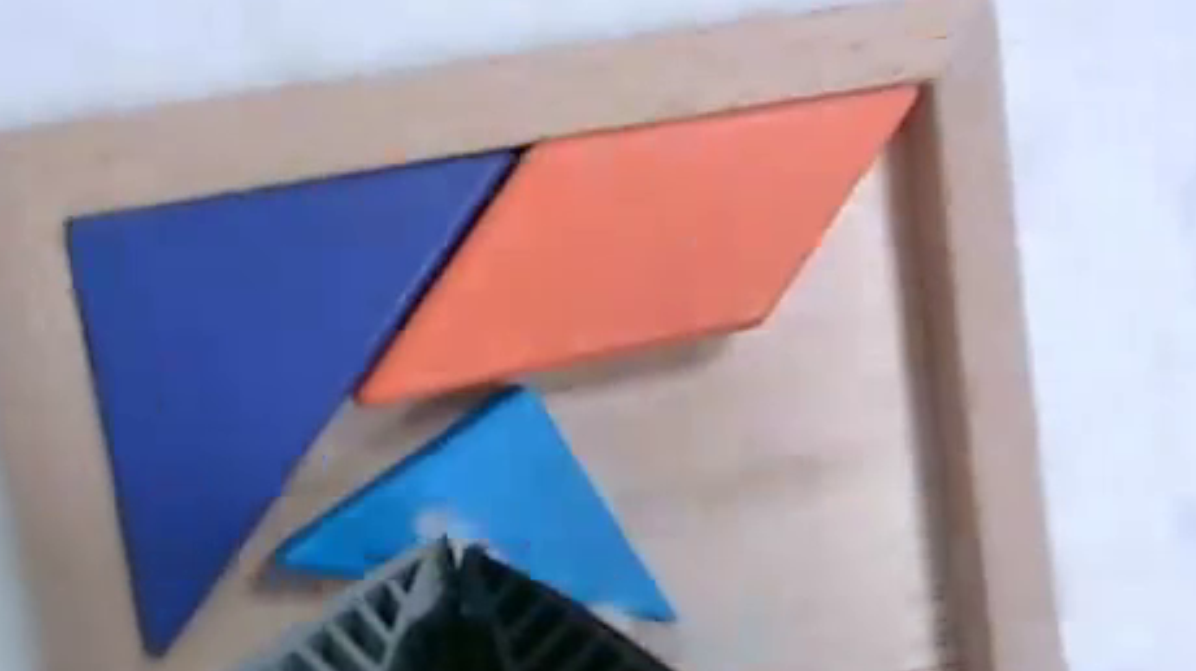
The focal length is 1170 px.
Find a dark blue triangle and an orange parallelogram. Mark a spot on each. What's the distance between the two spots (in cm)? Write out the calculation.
Dark blue triangle: pixel (232, 334), depth ≈ 12.8 cm
Orange parallelogram: pixel (648, 245), depth ≈ 13.6 cm
Difference in the image plane ≈ 4.7 cm
Depth difference = 13.6 − 12.8 = 0.8 cm
Straight-line distance = √(difference in the image plane² + depth difference²) = √(4.7² + 0.8²) = 4.8 cm
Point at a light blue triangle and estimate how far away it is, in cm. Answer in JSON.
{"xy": [508, 490], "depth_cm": 14.0}
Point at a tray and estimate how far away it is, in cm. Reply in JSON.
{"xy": [978, 401], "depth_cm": 15.0}
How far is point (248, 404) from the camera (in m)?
0.129
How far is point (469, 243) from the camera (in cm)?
13.1
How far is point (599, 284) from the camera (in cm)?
13.4
